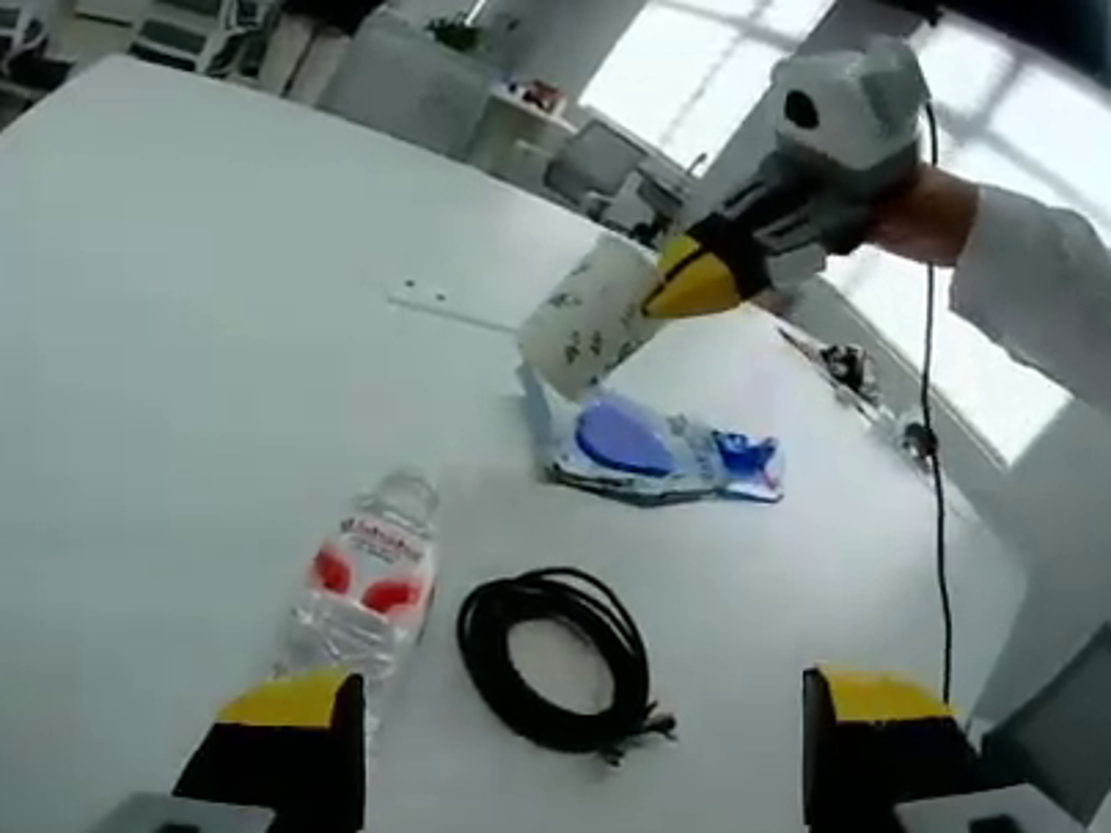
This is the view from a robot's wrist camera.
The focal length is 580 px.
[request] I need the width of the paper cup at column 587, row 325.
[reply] ~5.4 cm.
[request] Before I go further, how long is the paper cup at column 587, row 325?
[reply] ~8.8 cm.
